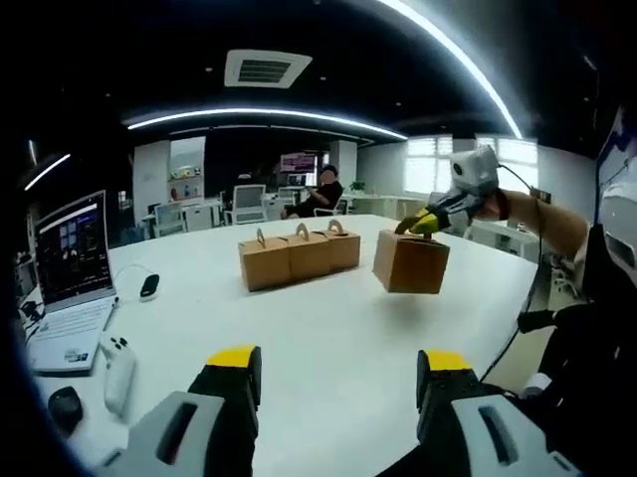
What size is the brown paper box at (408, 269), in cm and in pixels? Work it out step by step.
Real span ≈ 8.6 cm
Edge pixels: (404, 292), (415, 235)
Span in pixels = √((415 − 404)² + (292 − 235)²) = 58 px
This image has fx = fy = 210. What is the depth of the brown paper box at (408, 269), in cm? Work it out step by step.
Distance from the camera = focal length × real span ÷ span in pixels = 210 × 8.6 ÷ 58 = 31.1 cm
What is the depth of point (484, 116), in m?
2.480
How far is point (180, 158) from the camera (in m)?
2.773
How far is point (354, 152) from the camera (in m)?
5.876
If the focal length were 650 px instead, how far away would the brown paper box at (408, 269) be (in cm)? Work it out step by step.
Distance from the camera = focal length × real span ÷ span in pixels = 650 × 8.6 ÷ 58 = 96.4 cm
